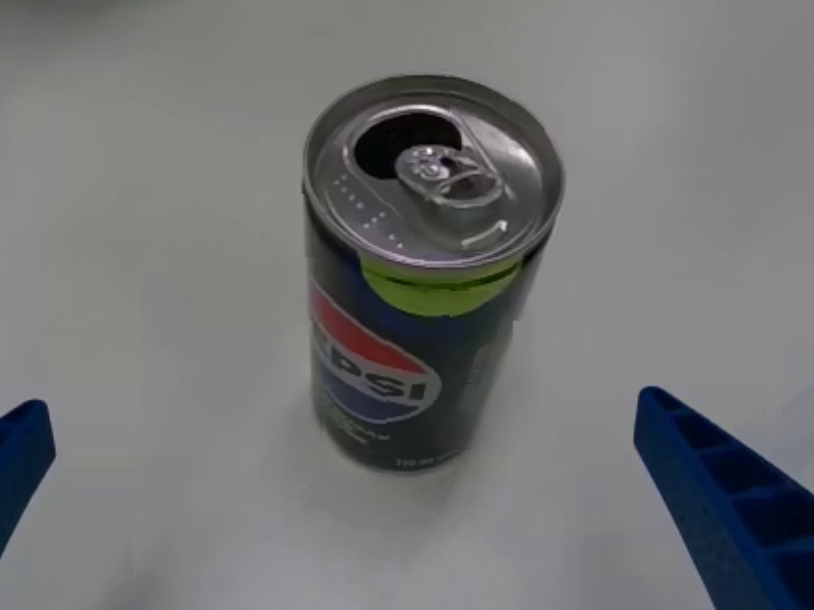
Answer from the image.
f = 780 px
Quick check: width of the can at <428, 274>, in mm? 48 mm
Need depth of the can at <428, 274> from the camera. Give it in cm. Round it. 15 cm
